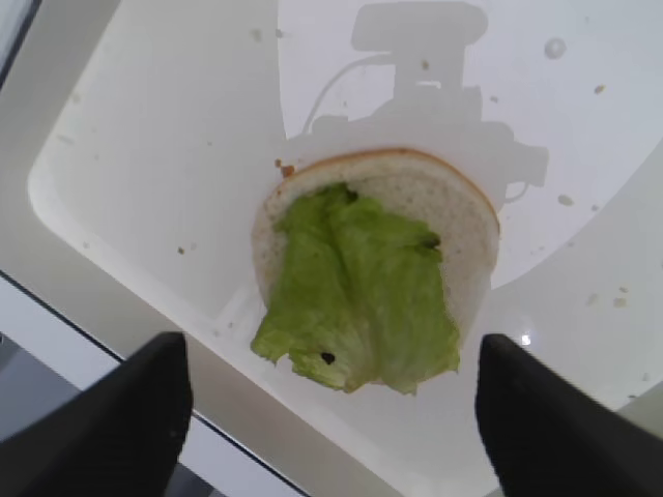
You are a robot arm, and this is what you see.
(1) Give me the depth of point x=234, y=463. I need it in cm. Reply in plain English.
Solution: Maybe 24.2 cm.
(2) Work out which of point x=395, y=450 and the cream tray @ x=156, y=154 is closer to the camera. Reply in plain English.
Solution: the cream tray @ x=156, y=154
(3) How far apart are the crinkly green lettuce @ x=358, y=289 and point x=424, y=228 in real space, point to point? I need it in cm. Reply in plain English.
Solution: It's about 2.9 cm.
